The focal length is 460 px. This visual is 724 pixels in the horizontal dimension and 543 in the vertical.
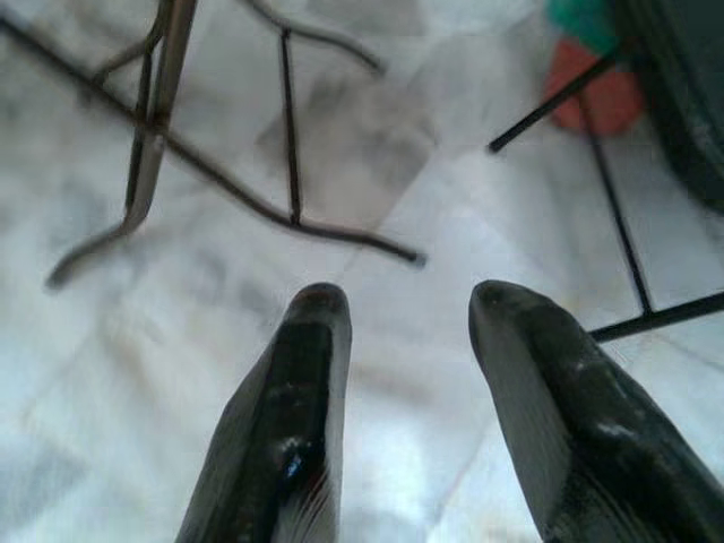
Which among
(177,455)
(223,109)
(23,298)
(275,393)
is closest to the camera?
(275,393)

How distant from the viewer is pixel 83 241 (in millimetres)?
820

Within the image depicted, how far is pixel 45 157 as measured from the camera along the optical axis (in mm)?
872

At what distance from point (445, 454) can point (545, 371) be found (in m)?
0.66

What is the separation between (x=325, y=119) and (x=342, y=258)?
0.30 meters

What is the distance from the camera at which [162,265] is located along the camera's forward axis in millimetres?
803

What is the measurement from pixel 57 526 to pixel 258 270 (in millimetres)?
462

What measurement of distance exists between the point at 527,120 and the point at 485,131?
14.0 cm

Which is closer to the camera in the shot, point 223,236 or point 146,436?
point 146,436

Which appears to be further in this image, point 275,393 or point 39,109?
point 39,109

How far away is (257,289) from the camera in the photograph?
0.78 metres

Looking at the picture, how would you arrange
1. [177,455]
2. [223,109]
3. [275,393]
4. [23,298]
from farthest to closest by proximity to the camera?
[223,109] > [23,298] > [177,455] > [275,393]

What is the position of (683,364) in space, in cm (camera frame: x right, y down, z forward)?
(51.6, 15.4, 73.6)

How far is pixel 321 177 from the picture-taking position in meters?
0.85

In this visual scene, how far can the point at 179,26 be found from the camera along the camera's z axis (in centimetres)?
39.9

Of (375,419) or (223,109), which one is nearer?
(375,419)

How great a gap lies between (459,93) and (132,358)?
0.78 m

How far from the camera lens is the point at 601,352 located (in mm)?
66

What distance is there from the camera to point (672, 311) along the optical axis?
51.9 centimetres

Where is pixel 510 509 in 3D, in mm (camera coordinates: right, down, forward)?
(207, 338, 643)

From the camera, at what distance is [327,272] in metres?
0.79

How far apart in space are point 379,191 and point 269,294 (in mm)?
274

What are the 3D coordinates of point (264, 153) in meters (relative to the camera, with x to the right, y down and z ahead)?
(-0.190, -0.221, 0.873)
